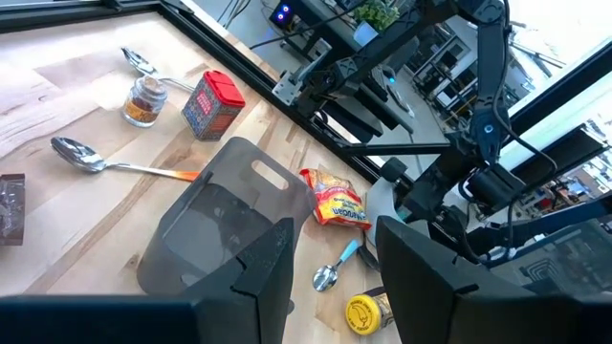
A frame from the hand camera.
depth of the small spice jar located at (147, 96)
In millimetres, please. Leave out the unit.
379
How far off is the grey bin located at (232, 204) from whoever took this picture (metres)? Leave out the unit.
0.421
